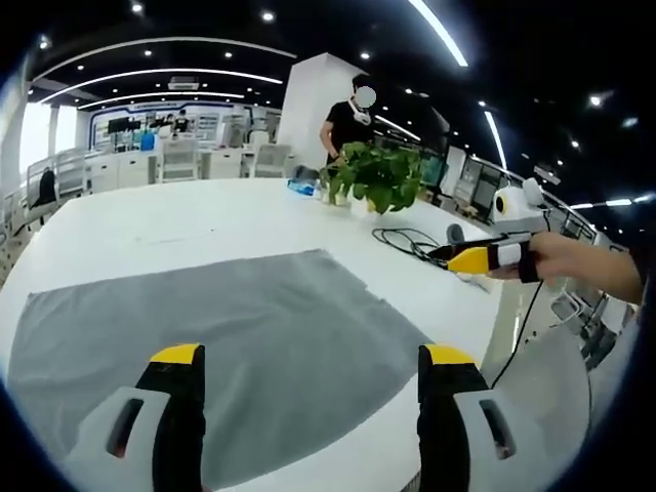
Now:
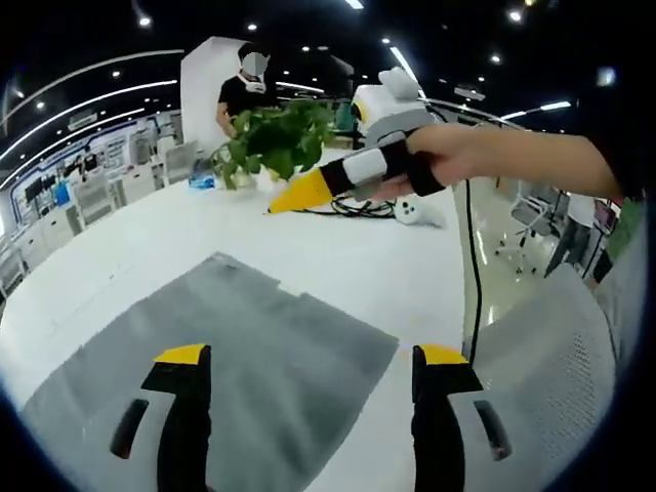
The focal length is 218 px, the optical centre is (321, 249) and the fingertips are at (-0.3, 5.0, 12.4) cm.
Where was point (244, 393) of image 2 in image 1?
[330, 349]
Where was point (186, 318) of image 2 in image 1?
[289, 285]
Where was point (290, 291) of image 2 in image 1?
[374, 294]
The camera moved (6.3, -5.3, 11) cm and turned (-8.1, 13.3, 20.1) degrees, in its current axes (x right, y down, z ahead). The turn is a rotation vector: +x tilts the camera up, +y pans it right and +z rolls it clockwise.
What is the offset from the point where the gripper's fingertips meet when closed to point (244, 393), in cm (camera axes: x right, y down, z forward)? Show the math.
Same point in image 1: (330, 349)
Lens distortion: too large to triangulate
Estimated depth ≈ 17.7 cm
Right of the camera ≈ -7.8 cm
Down from the camera ≈ 14.6 cm
Offset = (right, down, depth) − fingertips = (-7.8, 14.6, 17.7) − (-0.3, 5.0, 12.4) = (-7.5, 9.6, 5.3) cm
Between the fingers? no
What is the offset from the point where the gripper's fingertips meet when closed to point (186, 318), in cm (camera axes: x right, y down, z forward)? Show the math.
Same point in image 1: (289, 285)
Lens distortion: too large to triangulate
Estimated depth ≈ 25.0 cm
Right of the camera ≈ -18.8 cm
Down from the camera ≈ 9.5 cm
Offset = (right, down, depth) − fingertips = (-18.8, 9.5, 25.0) − (-0.3, 5.0, 12.4) = (-18.5, 4.5, 12.6) cm
Between the fingers? no
